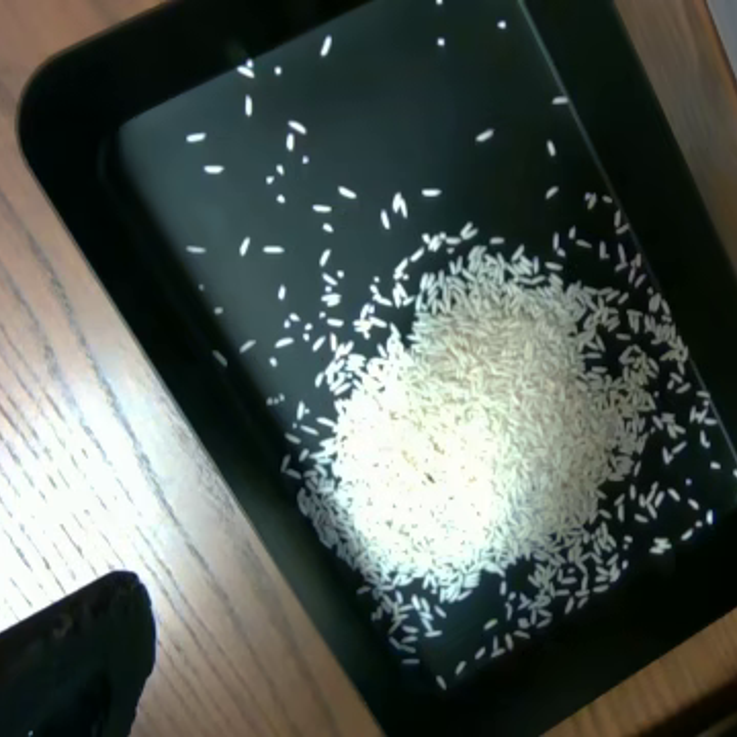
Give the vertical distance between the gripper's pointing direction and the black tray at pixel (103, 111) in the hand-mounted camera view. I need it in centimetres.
Up 5.3 cm

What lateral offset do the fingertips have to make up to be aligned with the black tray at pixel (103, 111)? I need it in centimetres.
Left 11.4 cm

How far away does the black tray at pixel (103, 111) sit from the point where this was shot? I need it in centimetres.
About 21.7 cm

